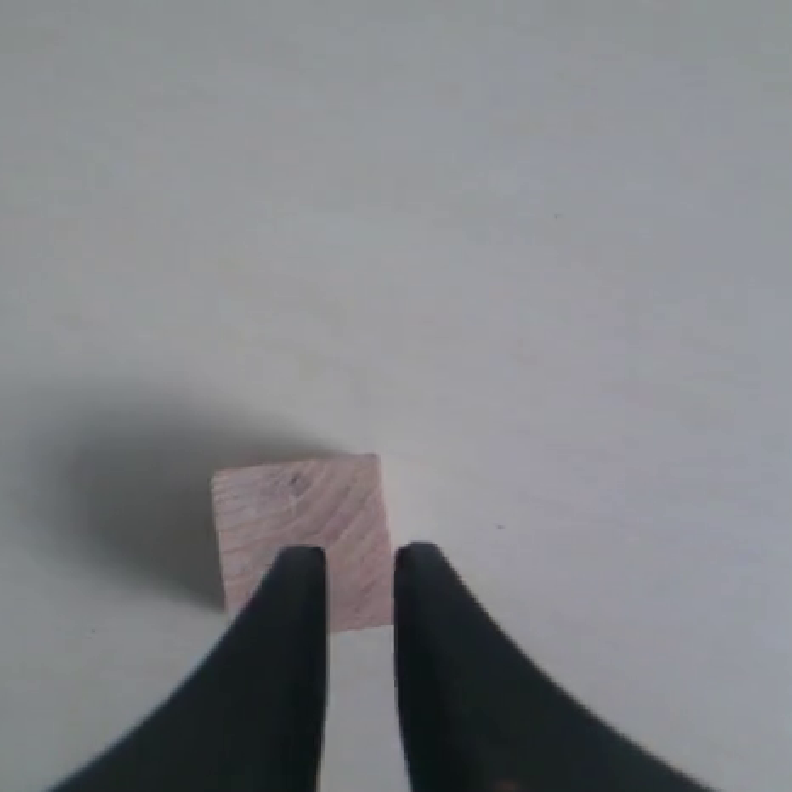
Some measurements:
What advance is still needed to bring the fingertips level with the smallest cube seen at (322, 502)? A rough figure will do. The smallest cube seen at (322, 502): 6 centimetres.
